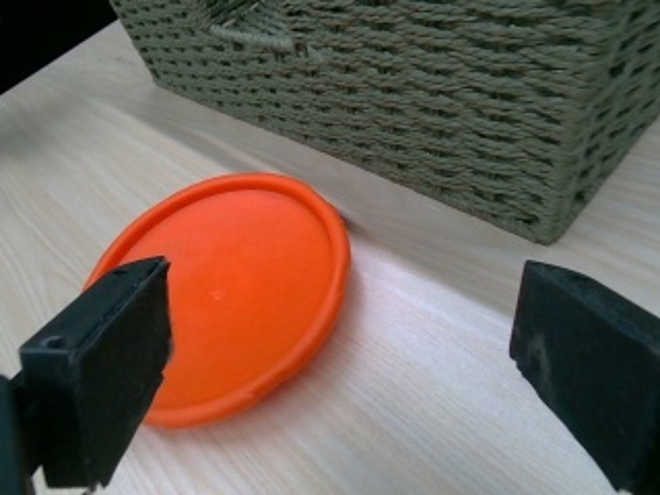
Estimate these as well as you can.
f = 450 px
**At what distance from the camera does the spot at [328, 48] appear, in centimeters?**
Maybe 22.5 centimeters.

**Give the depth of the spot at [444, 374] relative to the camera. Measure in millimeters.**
Close to 186 millimeters.

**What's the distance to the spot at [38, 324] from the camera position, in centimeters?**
Around 25.9 centimeters.

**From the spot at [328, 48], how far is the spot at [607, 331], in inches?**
Roughly 7.6 inches in a straight line.

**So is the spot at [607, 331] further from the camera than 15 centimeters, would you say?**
no

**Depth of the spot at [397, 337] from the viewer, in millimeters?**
About 201 millimeters from the camera.

